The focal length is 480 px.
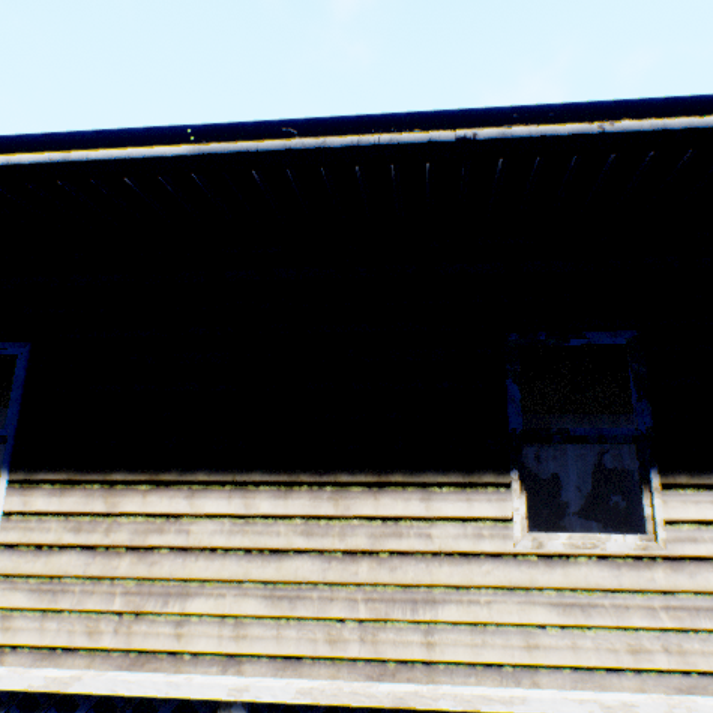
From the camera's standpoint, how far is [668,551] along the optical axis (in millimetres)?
3134

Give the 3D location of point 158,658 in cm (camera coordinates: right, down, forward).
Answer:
(-142, 218, 352)

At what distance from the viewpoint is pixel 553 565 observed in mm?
3234

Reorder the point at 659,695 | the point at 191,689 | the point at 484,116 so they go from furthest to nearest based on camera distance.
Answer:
1. the point at 191,689
2. the point at 659,695
3. the point at 484,116

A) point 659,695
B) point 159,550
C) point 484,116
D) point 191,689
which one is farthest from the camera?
point 159,550

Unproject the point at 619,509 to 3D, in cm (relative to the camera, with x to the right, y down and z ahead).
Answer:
(697, 406, 1209)

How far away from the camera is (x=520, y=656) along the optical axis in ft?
10.3

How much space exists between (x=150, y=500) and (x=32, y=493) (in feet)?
3.26

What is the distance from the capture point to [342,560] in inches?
137

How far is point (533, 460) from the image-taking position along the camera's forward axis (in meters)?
12.8

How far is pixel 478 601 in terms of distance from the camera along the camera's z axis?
326cm

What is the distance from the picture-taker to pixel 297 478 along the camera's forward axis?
368 centimetres

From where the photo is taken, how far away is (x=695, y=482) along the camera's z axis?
3.21 metres

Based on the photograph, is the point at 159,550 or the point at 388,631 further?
the point at 159,550

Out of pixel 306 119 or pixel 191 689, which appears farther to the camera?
pixel 191 689

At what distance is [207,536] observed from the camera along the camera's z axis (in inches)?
145

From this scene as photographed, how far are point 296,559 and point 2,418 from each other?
13247 mm

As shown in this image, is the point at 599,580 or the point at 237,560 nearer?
the point at 599,580

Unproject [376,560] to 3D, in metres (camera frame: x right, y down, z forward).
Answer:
(0.15, 1.49, 3.44)

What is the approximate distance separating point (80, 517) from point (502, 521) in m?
3.23

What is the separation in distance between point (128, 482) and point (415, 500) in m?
2.25

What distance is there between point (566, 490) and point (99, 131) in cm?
1282

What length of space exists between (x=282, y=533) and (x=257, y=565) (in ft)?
0.94
